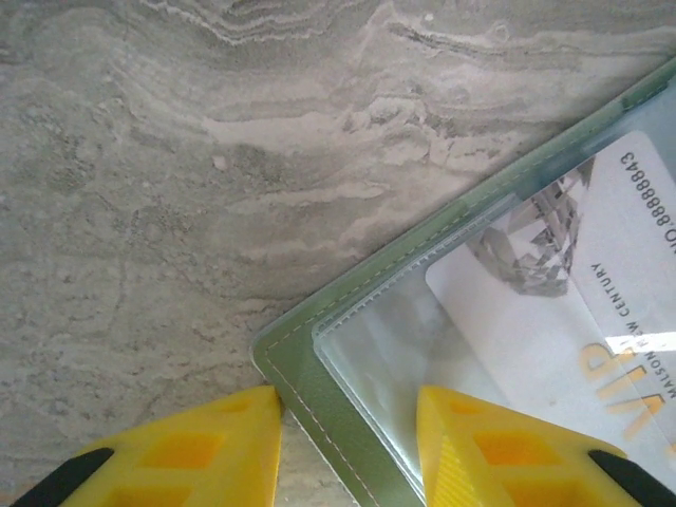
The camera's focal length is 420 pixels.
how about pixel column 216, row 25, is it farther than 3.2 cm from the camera yes
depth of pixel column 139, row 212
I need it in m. around 0.082 m
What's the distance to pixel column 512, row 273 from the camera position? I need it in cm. around 9.1 cm
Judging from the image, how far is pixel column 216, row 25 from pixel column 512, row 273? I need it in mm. around 79 mm
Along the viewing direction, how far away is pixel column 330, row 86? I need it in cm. around 8.5 cm
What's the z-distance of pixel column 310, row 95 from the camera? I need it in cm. around 8.5 cm
